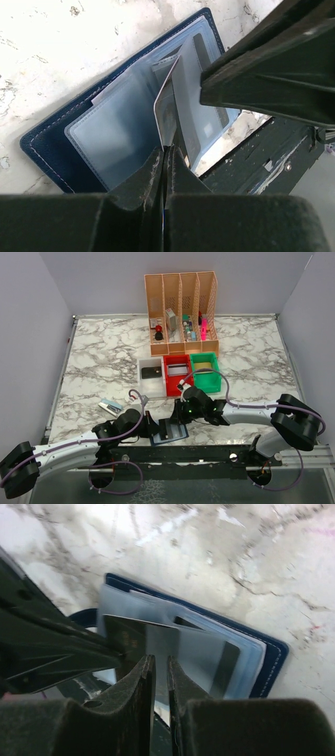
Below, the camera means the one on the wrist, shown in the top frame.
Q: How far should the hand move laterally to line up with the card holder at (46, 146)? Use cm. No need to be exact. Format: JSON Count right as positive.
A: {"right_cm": -6}
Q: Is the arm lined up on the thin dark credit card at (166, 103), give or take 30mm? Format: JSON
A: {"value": true}
